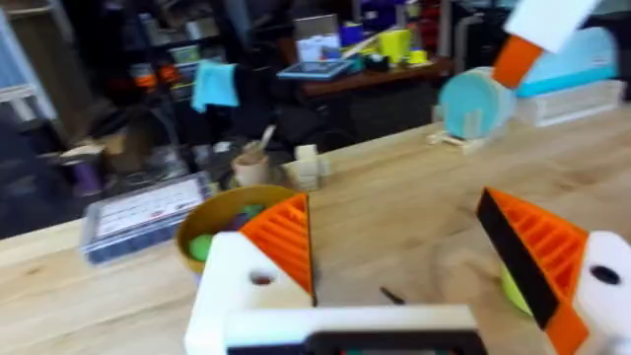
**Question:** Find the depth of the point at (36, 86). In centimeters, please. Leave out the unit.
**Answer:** 279.6

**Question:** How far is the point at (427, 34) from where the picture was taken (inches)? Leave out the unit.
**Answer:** 126.1

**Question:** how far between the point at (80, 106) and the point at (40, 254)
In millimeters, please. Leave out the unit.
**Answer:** 3328

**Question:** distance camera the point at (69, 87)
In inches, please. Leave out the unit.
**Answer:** 125.0

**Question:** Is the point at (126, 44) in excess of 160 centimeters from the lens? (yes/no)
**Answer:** yes

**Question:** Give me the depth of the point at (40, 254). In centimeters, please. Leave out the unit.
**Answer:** 54.1

